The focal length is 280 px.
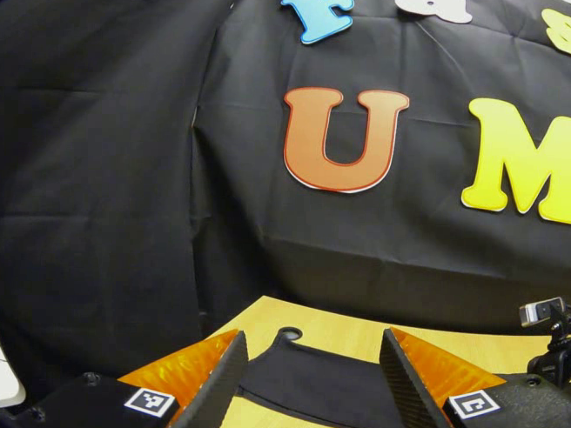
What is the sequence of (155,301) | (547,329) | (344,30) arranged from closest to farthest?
1. (547,329)
2. (344,30)
3. (155,301)

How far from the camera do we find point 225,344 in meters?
0.121

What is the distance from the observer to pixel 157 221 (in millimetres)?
735

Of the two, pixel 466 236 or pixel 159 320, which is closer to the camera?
pixel 466 236

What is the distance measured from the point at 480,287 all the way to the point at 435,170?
0.317 meters

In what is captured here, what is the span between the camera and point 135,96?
62.0 cm

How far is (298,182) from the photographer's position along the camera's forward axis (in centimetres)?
65.8

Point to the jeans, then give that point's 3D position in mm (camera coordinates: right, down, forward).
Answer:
(325, 387), at (54, 311, 357)

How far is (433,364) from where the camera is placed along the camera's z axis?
8.7 cm

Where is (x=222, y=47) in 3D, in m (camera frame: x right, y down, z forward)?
(-0.216, -0.587, 0.710)

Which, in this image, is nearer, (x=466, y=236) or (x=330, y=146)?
(x=466, y=236)

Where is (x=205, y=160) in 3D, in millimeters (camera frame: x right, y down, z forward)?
(-230, -172, 760)

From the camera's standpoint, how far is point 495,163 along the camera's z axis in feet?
1.517

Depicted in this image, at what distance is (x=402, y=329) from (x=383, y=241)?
253 mm

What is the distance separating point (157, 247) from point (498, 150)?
91.3cm

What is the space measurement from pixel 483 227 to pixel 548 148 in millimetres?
277

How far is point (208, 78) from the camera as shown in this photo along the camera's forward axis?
28.95 inches

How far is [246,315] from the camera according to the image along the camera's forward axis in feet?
1.957
